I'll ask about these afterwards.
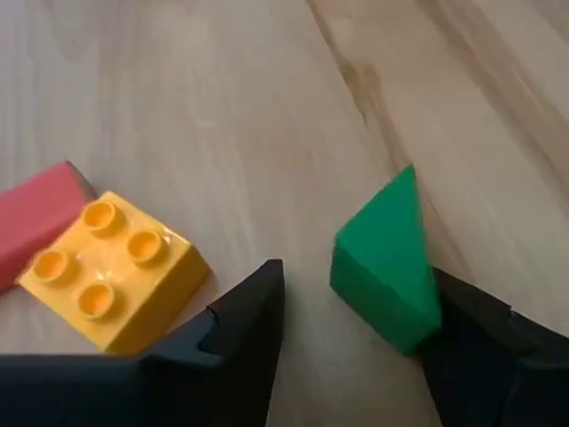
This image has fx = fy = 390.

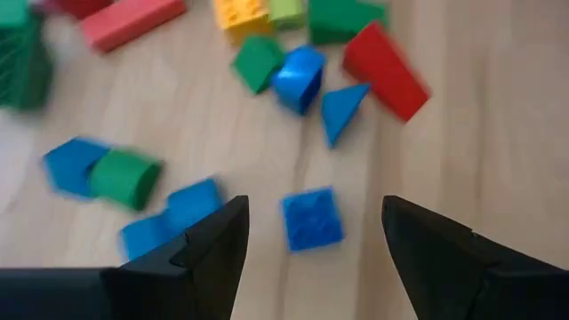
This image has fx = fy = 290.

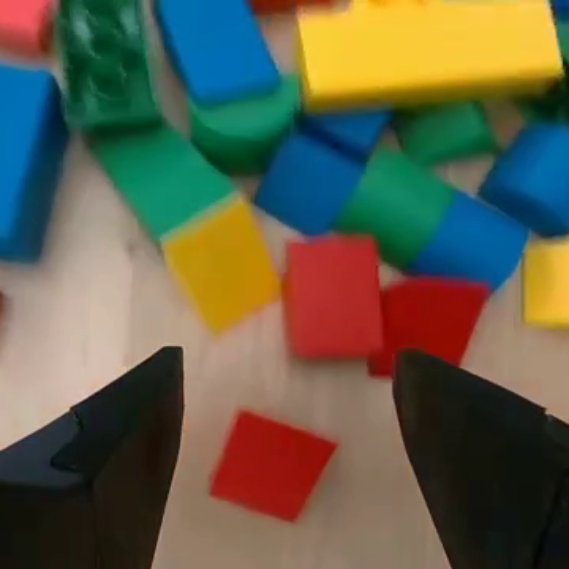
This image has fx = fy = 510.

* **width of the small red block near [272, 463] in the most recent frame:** 31 mm
